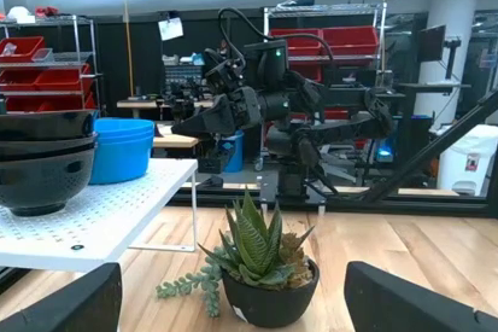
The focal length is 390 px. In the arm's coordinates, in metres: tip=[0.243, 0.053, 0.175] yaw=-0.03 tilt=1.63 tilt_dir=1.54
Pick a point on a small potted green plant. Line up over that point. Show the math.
Small potted green plant: pixel (267, 272)
Spot straight below the gripper: below the picture
Gap right in the picture ≈ 0.049 m
Gap up in the picture ≈ 0.249 m
Picture right, in the arm's axes = (cos(yaw), sin(yaw)) = (cos(-0.03), sin(-0.03)) = (1.000, -0.030)
Picture up, in the arm's axes = (-sin(yaw), cos(yaw)) = (0.030, 1.000)
Move = gap right × picture right + gap up × picture up = 0.049 × (1.000, -0.030) + 0.249 × (0.030, 1.000) = (0.056, 0.248) m
Goal = tip + move = (0.243, 0.053) + (0.056, 0.248) = (0.299, 0.301) m
Length of the move = √(0.056² + 0.248²) = 0.254 m
Lined up before moving (within 0.02 m)? 0.254 ≥ 0.02, so no
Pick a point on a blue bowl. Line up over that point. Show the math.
Blue bowl: pixel (122, 157)
Spot straight below the gripper: below the picture
Gap right in the picture ≈ -0.104 m
Gap up in the picture ≈ 0.344 m
Picture right, in the arm's axes = (cos(yaw), sin(yaw)) = (cos(-0.03), sin(-0.03)) = (1.000, -0.030)
Picture up, in the arm's axes = (-sin(yaw), cos(yaw)) = (0.030, 1.000)
Move = gap right × picture right + gap up × picture up = -0.104 × (1.000, -0.030) + 0.344 × (0.030, 1.000) = (-0.094, 0.347) m
Goal = tip + move = (0.243, 0.053) + (-0.094, 0.347) = (0.149, 0.400) m
Length of the move = √((-0.094)² + 0.347²) = 0.360 m
Lined up before moving (within 0.02 m)? 0.360 ≥ 0.02, so no
